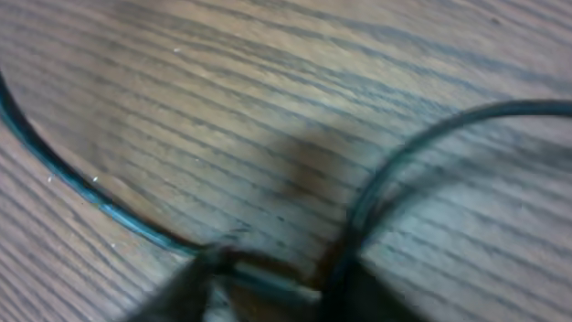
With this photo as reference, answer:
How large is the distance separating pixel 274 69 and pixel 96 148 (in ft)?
0.248

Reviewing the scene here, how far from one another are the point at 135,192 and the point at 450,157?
113 millimetres

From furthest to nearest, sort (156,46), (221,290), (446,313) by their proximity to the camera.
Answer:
(156,46), (446,313), (221,290)

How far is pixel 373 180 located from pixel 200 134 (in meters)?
0.064

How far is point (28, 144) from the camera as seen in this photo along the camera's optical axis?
11.7 cm

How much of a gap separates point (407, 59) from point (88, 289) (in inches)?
5.63

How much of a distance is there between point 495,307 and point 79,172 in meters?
0.154

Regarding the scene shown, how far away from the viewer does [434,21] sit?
0.347 feet

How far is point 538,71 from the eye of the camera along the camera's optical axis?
10.0 cm

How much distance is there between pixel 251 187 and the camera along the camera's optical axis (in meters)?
0.106

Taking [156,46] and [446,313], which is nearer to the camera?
[446,313]

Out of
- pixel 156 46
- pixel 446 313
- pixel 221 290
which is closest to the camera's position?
pixel 221 290

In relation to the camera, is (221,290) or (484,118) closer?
(221,290)

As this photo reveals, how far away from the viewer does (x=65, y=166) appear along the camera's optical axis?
11.5 centimetres

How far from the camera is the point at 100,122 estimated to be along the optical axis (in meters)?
0.115

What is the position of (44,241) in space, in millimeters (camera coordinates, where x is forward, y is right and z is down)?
(112, -93, 31)

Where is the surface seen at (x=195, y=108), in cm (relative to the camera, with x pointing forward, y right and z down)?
(11.2, -3.4, -2.0)

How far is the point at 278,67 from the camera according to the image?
0.110 m

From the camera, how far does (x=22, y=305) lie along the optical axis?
0.361ft

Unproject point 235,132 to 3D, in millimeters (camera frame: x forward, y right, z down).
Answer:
(109, -19, -11)

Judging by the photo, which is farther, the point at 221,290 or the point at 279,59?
the point at 279,59

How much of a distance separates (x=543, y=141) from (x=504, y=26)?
4.2cm

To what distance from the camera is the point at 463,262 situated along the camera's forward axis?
96 millimetres
